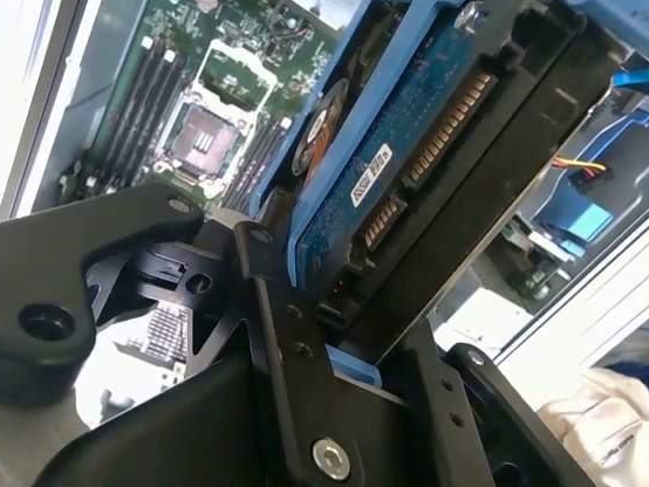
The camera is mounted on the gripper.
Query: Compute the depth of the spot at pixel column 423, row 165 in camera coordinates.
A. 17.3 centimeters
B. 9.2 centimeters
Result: B
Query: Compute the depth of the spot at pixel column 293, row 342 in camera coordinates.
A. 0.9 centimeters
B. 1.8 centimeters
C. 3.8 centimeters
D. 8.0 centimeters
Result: D
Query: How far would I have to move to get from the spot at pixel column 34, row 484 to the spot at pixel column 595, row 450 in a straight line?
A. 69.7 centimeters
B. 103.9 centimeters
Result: B
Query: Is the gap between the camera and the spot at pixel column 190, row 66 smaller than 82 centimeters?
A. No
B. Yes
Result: B
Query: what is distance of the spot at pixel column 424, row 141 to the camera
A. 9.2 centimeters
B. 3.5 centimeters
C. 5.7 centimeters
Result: A
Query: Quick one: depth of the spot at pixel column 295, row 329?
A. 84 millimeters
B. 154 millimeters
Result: A
